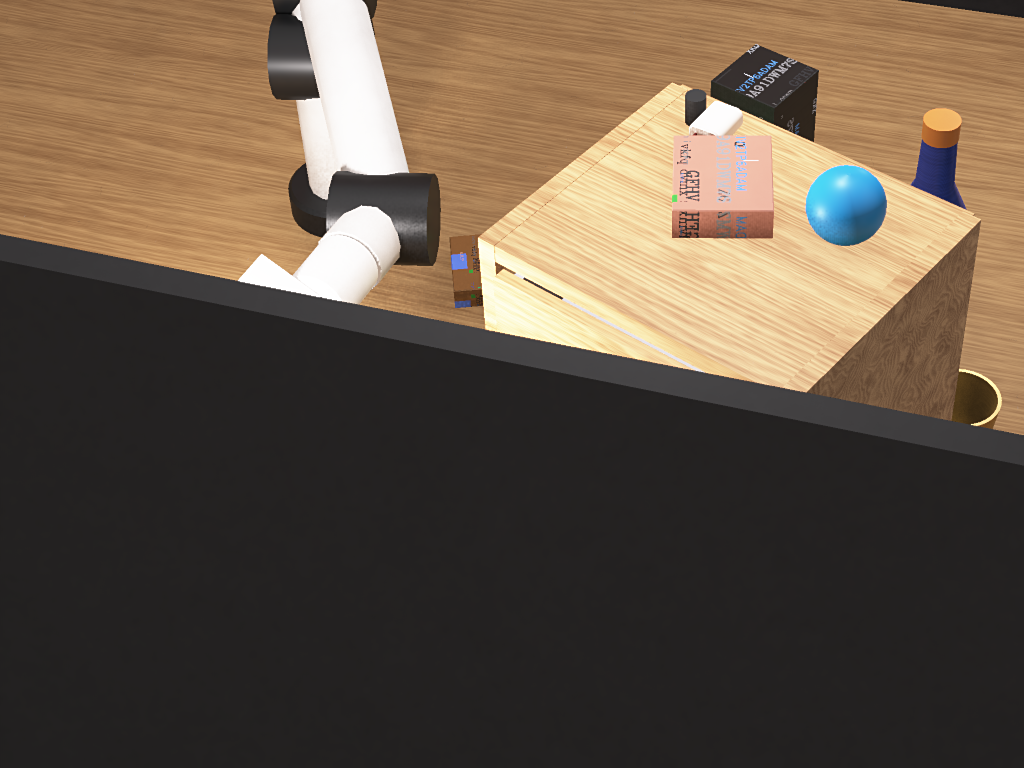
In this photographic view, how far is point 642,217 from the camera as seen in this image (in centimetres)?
144.8

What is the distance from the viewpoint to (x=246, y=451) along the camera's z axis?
1.146 meters

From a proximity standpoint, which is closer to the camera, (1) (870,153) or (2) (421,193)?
(2) (421,193)

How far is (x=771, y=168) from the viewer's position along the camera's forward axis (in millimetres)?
1438

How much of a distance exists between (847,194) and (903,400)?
0.588ft

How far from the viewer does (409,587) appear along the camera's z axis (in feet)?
3.892

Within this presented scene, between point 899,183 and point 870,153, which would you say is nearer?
point 899,183

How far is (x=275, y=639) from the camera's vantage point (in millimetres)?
1274

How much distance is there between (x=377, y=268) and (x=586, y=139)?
45.7 centimetres

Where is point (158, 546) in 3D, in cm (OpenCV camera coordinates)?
(-22.1, 10.2, 124.4)

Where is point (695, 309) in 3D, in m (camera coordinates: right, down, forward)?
(0.127, -0.052, 1.376)

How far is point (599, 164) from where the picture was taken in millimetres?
1494

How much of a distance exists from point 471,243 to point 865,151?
42.8cm

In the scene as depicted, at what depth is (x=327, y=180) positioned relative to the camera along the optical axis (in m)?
1.958

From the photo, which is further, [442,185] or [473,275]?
[442,185]

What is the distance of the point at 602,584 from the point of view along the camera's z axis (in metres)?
1.123

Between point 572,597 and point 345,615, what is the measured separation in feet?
0.542
